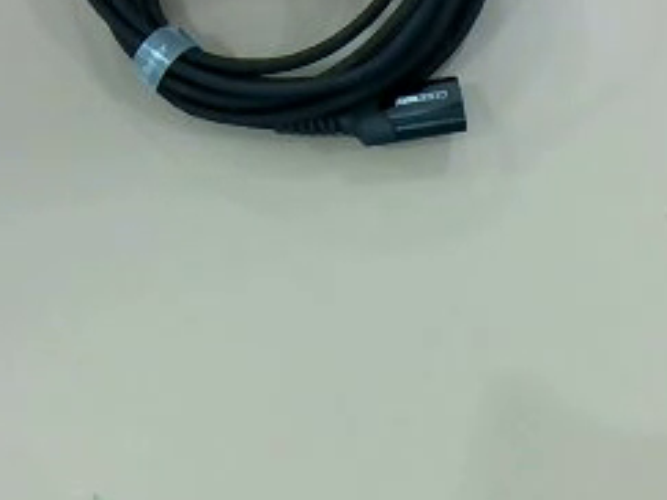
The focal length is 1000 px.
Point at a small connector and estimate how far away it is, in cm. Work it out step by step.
Pixel: (429, 111)
Edges: (343, 123), (462, 103)
Size in pixels = sqrt((462 - 343)^2 + (123 - 103)^2) = 121 px
True size: about 3.5 cm
Depth = focal length * true size / size in pixels = 1000 * 3.5 / 121 = 28.9 cm
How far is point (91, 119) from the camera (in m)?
0.296
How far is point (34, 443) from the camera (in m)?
0.291
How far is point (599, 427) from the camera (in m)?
0.296
